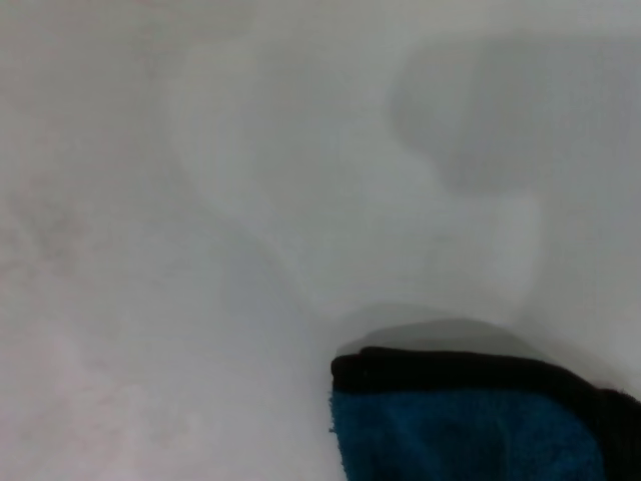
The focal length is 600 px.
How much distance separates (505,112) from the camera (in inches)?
8.38

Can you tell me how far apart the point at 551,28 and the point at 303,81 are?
3.50 inches

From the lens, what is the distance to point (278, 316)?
212 mm

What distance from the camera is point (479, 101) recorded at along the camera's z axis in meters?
0.213

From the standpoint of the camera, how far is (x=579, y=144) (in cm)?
21.3

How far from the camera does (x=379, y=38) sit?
0.701 feet

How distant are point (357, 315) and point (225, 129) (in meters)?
0.080

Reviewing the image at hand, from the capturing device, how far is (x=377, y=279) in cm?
21.2

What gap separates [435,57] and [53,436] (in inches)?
7.33

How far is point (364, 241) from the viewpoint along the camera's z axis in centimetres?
21.2

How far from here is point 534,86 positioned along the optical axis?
214 millimetres

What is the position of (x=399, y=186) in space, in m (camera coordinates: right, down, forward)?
(0.025, -0.019, 0.212)

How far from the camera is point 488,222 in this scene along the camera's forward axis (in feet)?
0.695

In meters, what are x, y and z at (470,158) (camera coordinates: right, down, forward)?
(0.050, -0.029, 0.212)

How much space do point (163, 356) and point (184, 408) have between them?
0.063 ft

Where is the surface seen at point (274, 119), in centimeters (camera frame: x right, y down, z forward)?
(-1.8, -4.3, 21.2)

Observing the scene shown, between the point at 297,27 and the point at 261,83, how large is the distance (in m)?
0.023

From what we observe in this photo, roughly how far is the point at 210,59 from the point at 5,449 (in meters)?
0.152
